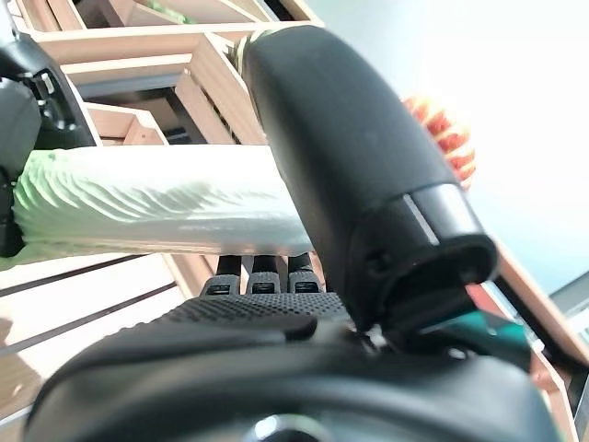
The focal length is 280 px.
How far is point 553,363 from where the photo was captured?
0.62m

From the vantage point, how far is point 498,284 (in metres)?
0.67

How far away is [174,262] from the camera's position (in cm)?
51.9

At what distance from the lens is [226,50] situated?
0.49m

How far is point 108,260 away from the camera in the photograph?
1.502 ft

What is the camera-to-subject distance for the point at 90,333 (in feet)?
1.26
